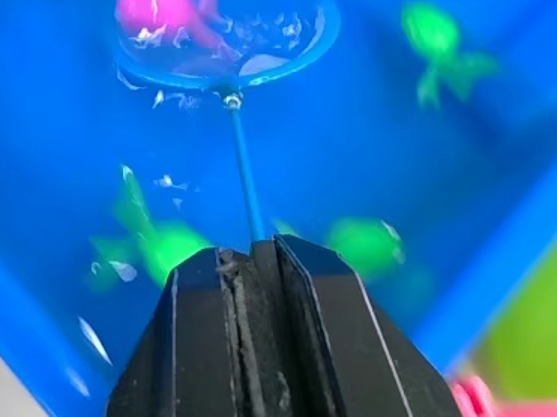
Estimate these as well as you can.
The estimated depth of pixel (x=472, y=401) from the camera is 13.8 cm.
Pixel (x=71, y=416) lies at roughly 9.0 cm from the camera.
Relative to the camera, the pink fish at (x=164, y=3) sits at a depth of 18.6 cm.
